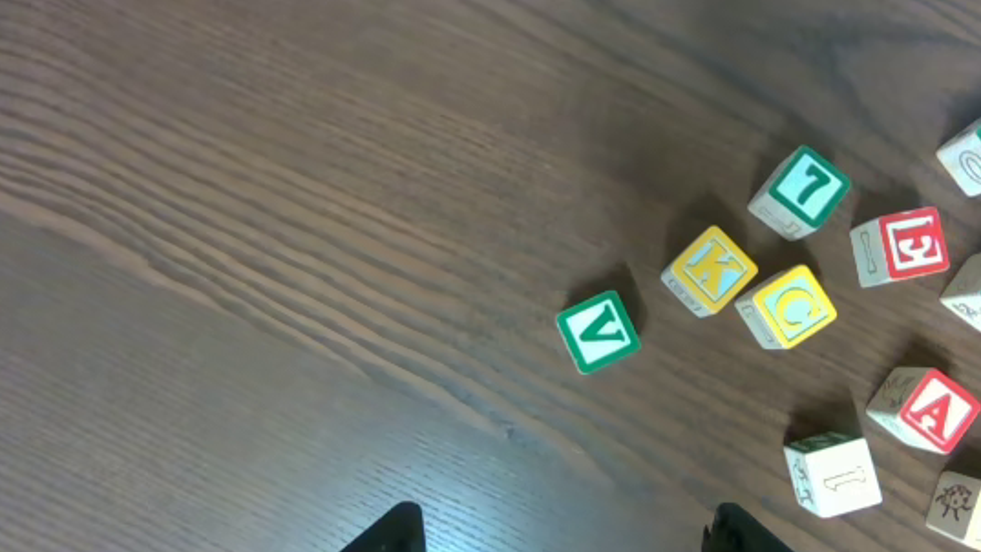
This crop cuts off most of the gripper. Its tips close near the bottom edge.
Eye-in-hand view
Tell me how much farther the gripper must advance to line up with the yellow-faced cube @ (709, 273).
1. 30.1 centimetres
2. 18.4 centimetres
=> 2.
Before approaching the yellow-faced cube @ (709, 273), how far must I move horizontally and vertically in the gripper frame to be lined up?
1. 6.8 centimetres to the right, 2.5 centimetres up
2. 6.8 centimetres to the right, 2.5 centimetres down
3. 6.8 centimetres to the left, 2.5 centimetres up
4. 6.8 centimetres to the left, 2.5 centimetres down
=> 2.
